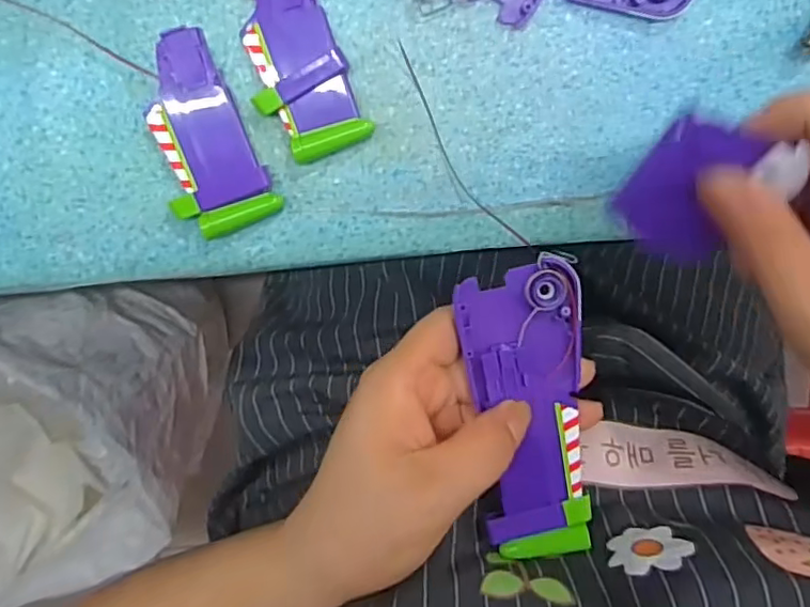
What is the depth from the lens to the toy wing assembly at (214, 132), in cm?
27.9
